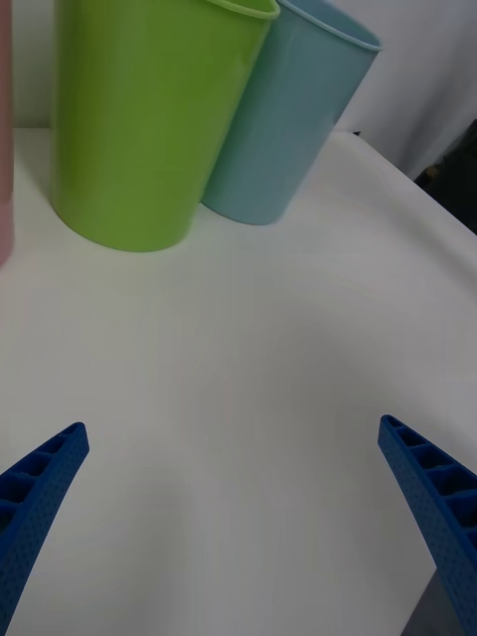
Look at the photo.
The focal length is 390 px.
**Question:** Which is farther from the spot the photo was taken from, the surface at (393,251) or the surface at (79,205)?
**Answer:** The surface at (393,251).

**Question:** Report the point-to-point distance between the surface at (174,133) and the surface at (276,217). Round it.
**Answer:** Approx. 23 cm.

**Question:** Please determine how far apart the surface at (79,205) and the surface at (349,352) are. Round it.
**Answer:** Approx. 30 cm.

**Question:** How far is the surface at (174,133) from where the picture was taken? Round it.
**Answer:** Approx. 29 cm.

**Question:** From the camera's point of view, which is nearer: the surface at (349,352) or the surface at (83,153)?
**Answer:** The surface at (83,153).

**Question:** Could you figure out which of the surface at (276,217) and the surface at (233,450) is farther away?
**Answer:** The surface at (276,217).

